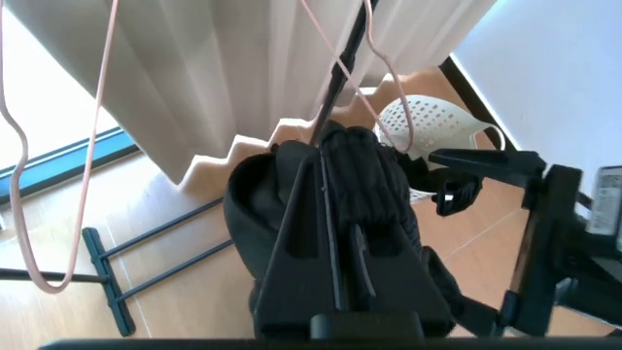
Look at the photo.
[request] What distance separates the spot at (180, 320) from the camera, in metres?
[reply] The camera is 1.085 metres from the spot at (180, 320).
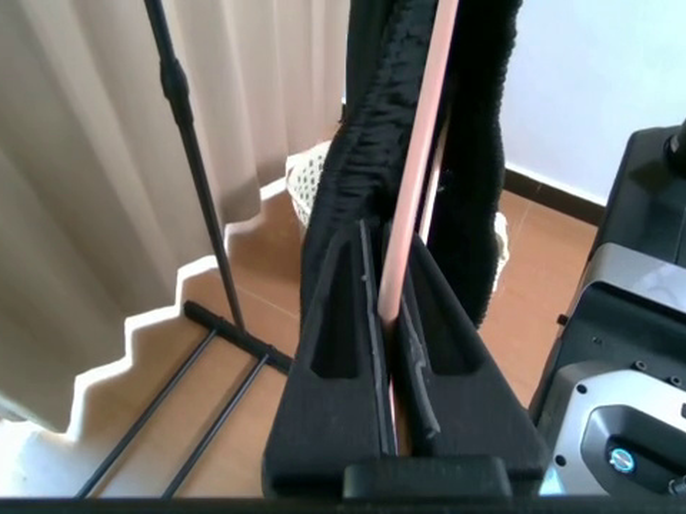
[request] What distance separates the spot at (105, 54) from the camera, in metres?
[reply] The camera is 0.812 metres from the spot at (105, 54).
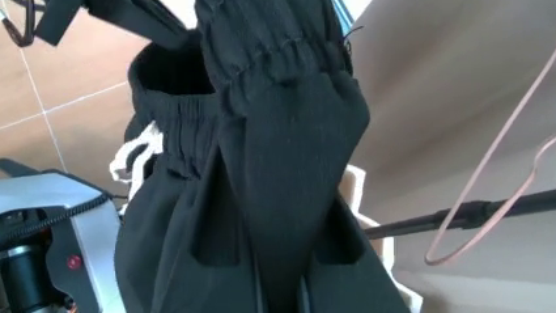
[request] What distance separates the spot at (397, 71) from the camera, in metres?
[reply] The camera is 1.006 metres from the spot at (397, 71).
